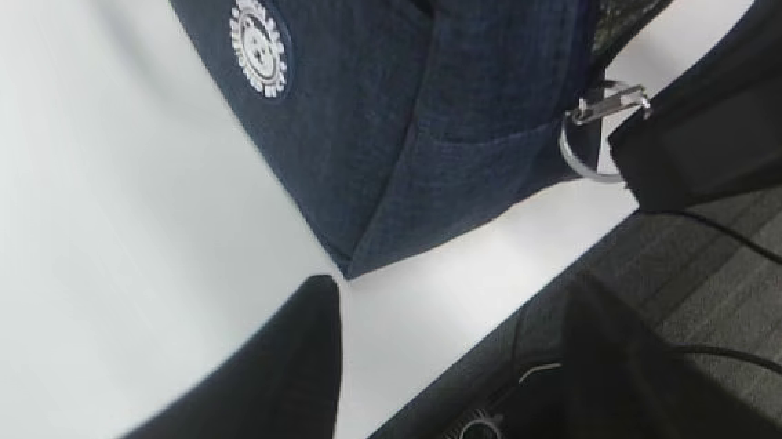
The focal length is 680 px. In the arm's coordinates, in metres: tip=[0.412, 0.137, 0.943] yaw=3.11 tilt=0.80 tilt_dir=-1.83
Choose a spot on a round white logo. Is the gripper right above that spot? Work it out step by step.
Round white logo: pixel (258, 43)
Where the gripper would land: (344, 388)
Gap right in the picture ≈ -0.047 m
Gap up in the picture ≈ 0.105 m
Picture right, in the arm's axes = (cos(yaw), sin(yaw)) = (cos(3.11), sin(3.11)) = (-1.000, 0.032)
Picture up, in the arm's axes = (-sin(yaw), cos(yaw)) = (-0.032, -1.000)
Move = gap right · picture right + gap up · picture up = -0.047 · (-1.000, 0.032) + 0.105 · (-0.032, -1.000) = (0.044, -0.107) m
Goal = tip + move = (0.412, 0.137) + (0.044, -0.107) = (0.456, 0.030) m
Distance to move = √(0.044² + (-0.107)²) = 0.116 m
Lined up (within 0.02 m)? 0.116 ≥ 0.02, so no
